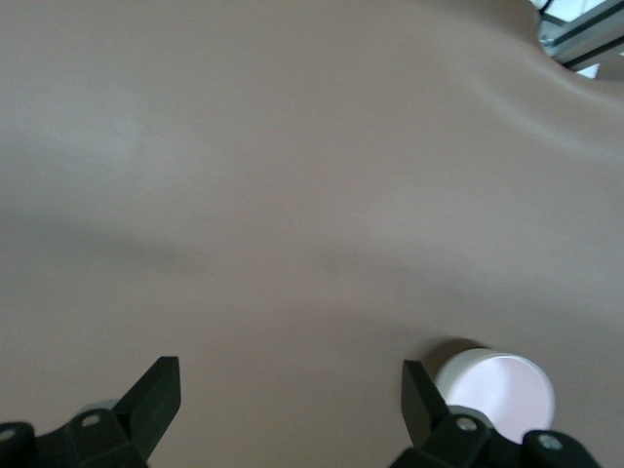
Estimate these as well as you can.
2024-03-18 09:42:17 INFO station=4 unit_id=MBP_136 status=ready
Now find how far the point @ (498, 395) is from the point at (475, 245). A rough figure will do. Write numbers in words.
Seventeen centimetres

Would you say the point at (161, 292) is behind the point at (414, 365), depth-wise, from the camera's view?
Yes

Quick one: depth of the point @ (498, 395)? A rough figure will do. Write numbers in words.
Forty-three centimetres

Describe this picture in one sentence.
Two black gripper fingers reach in from the bottom of the view over a plain beige surface, with a round white cup-like object near the right finger.

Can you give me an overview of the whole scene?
A smooth beige or greyish surface fills most of the view, with soft shadows and a few gentle ripples. At the bottom are two black gripper fingers with visible screws, and a round white open-topped object sits by the right one. In the top right corner, part of a grey metal-looking frame shows past the edge of the surface.

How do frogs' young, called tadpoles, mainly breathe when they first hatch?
Newly hatched tadpoles breathe mainly through gills.

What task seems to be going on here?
Possibly reaching for a round white object

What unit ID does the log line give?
MBP_136

